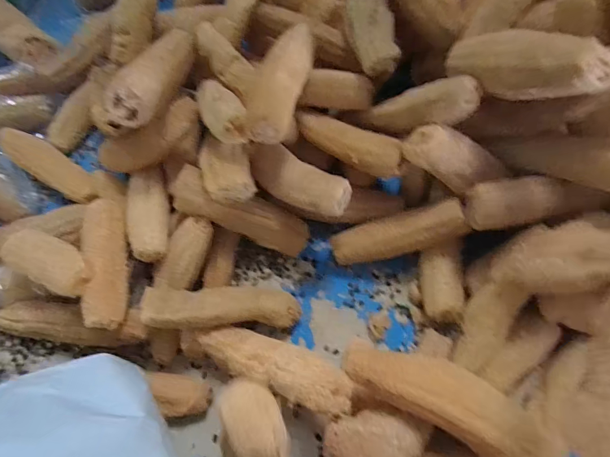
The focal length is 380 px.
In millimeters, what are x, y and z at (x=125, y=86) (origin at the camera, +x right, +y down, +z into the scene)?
(-246, -196, 515)

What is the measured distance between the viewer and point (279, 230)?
63.6cm

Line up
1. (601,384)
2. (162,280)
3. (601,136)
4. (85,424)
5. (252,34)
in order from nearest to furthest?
1. (601,384)
2. (85,424)
3. (601,136)
4. (162,280)
5. (252,34)

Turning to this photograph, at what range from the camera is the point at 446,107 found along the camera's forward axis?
1.677 feet

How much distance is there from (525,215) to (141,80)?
1.905ft

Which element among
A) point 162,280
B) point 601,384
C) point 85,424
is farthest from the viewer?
point 162,280

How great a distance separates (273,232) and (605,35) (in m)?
0.521

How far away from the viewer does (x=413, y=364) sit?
0.464 m

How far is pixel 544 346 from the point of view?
0.551 metres

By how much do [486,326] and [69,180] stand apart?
79.2 cm

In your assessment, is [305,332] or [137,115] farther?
[305,332]

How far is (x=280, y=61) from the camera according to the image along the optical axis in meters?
0.554

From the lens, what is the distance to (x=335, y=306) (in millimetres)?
653

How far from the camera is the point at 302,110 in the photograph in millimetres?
648

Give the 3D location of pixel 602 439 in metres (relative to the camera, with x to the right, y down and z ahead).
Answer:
(0.217, 0.155, 0.274)

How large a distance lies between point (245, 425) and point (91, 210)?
0.445 m

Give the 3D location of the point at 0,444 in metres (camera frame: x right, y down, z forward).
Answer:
(-0.295, 0.210, 0.363)

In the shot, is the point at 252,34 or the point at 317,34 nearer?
the point at 317,34

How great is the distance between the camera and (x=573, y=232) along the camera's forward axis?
46.0cm

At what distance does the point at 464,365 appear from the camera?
520mm

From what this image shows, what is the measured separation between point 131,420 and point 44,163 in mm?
602

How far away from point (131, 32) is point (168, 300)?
562 millimetres
